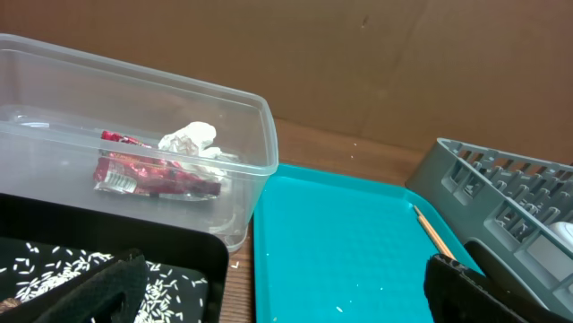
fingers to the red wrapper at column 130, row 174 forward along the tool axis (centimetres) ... 13
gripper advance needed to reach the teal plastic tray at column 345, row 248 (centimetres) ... 20
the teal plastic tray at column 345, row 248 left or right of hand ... right
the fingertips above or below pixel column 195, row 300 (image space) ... above
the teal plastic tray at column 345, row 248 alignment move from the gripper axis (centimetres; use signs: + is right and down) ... [7, 18]
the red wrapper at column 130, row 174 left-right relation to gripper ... left
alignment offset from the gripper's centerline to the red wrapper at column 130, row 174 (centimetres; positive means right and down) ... [-13, 4]
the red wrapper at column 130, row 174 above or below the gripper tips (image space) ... above
